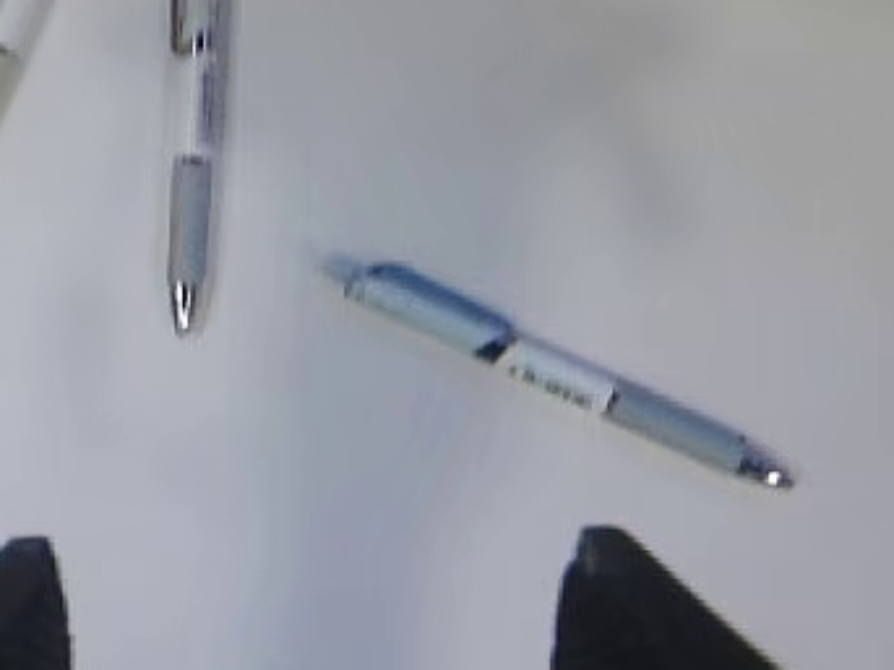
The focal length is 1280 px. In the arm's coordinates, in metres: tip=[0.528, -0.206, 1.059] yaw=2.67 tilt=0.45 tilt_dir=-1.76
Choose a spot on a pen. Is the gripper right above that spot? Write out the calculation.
Pen: pixel (394, 290)
Going straight down, the gripper lands at: (404, 384)
Gap right in the picture ≈ -0.002 m
Gap up in the picture ≈ 0.028 m
Picture right, in the arm's axes = (cos(yaw), sin(yaw)) = (cos(2.67), sin(2.67)) = (-0.891, 0.454)
Picture up, in the arm's axes = (-sin(yaw), cos(yaw)) = (-0.454, -0.891)
Move = gap right × picture right + gap up × picture up = -0.002 × (-0.891, 0.454) + 0.028 × (-0.454, -0.891) = (-0.011, -0.026) m
Target = tip + move = (0.528, -0.206) + (-0.011, -0.026) = (0.517, -0.232) m
Length of the move = √((-0.011)² + (-0.026)²) = 0.028 m
Lined up (within 0.02 m)? 0.028 ≥ 0.02, so no
